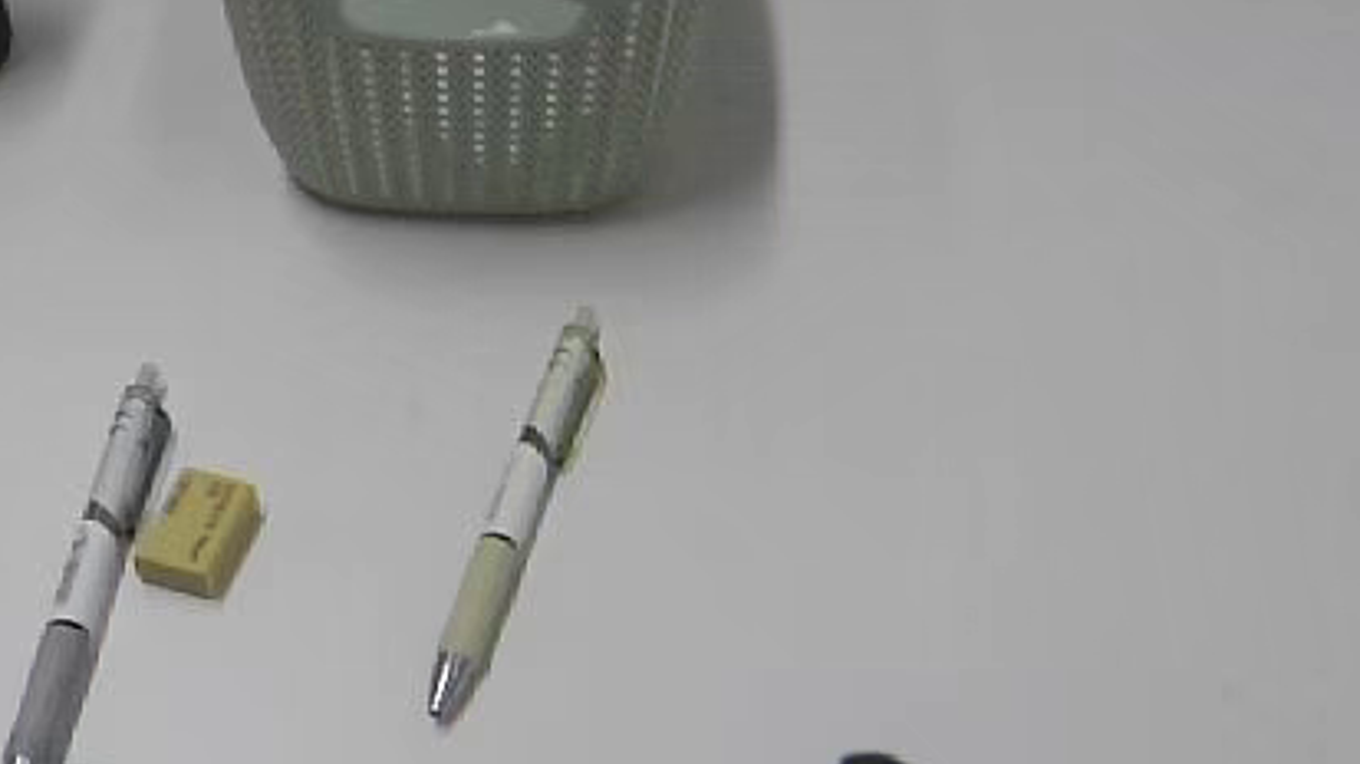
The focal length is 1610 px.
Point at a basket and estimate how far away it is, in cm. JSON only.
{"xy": [465, 4], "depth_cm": 46.8}
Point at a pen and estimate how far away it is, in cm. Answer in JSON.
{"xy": [574, 370], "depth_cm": 45.3}
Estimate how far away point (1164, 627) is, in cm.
41.2
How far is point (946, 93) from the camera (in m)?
0.54
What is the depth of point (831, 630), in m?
0.41
